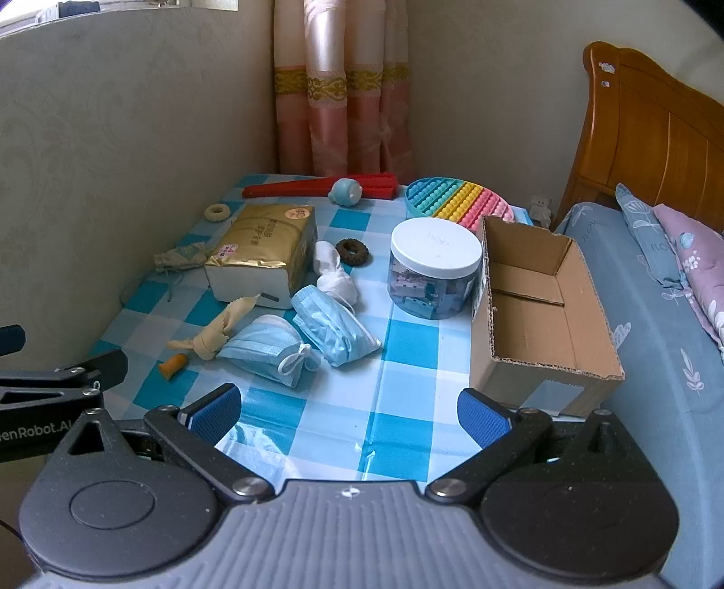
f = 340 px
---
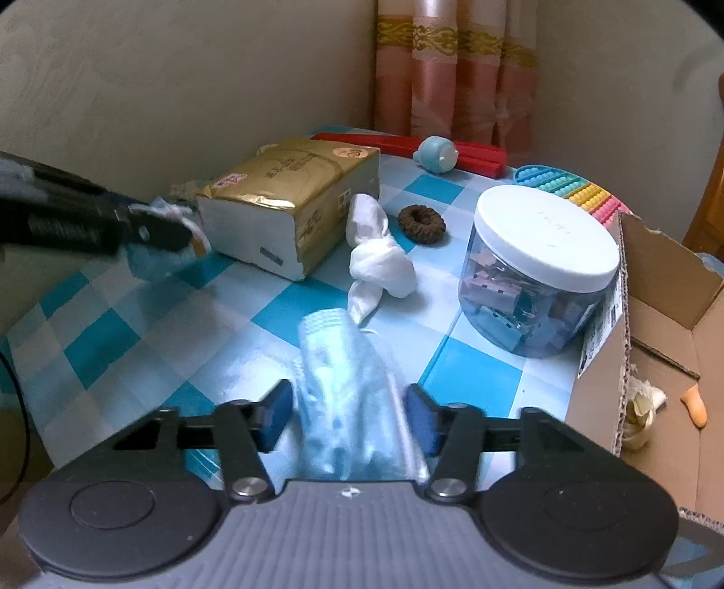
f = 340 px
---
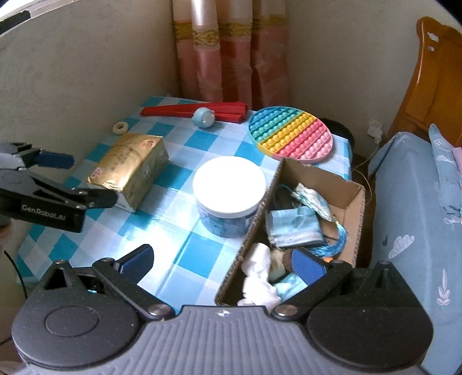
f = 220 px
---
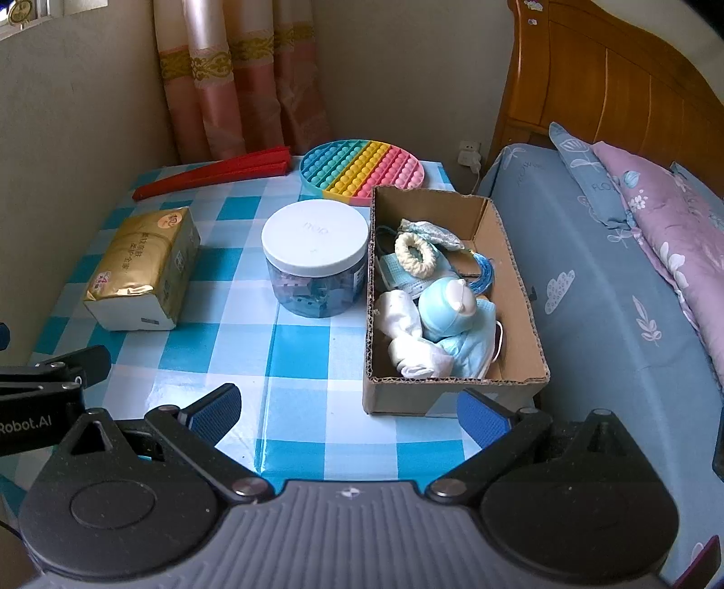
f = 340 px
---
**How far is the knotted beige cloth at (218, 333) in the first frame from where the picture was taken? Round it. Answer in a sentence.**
The knotted beige cloth at (218, 333) in the first frame appears at a camera distance of 30 centimeters.

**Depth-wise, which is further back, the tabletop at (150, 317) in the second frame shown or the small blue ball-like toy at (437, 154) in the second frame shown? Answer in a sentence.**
Of the pair the tabletop at (150, 317) in the second frame shown and the small blue ball-like toy at (437, 154) in the second frame shown, the one farther out is the small blue ball-like toy.

